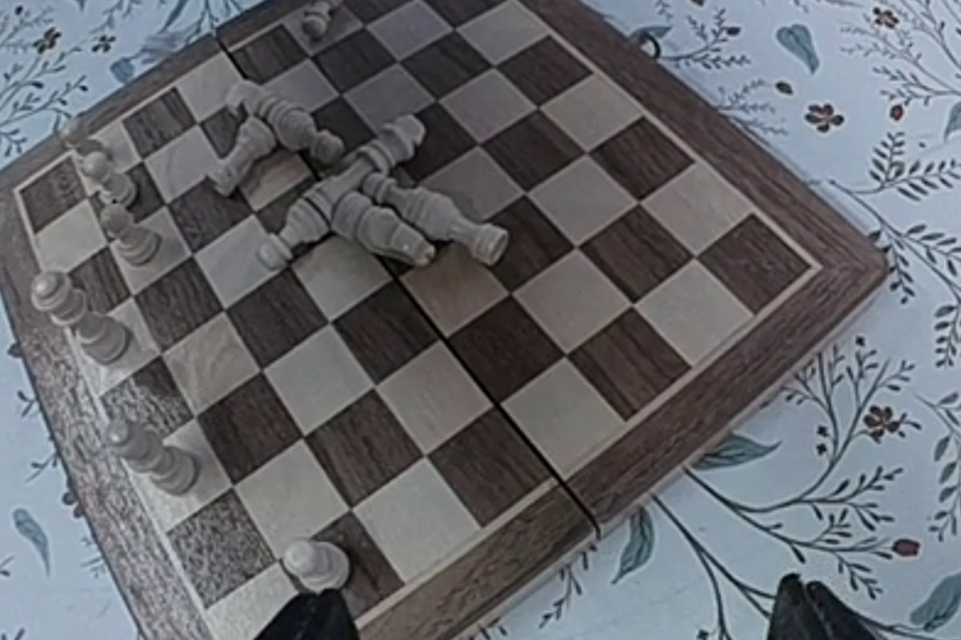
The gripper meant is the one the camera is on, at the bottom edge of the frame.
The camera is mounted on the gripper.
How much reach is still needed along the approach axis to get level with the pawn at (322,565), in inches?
About 3.9 in.
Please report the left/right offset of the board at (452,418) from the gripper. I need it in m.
Left: 0.031 m.
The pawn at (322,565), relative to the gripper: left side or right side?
Left.
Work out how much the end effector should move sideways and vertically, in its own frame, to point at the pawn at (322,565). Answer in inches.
Left: 2.6 in, then down: 4.2 in.
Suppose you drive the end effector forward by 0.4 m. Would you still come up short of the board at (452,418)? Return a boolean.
False
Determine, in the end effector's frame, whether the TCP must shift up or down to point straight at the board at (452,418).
Down.
